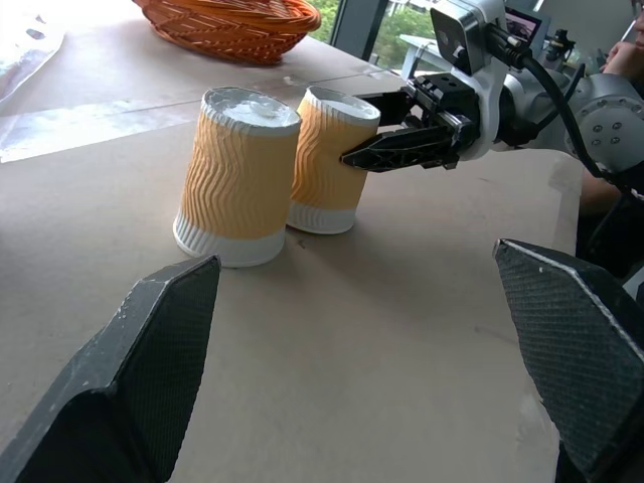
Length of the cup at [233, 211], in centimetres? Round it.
10 centimetres
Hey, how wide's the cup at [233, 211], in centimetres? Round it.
6 centimetres
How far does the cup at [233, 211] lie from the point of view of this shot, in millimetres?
215 millimetres
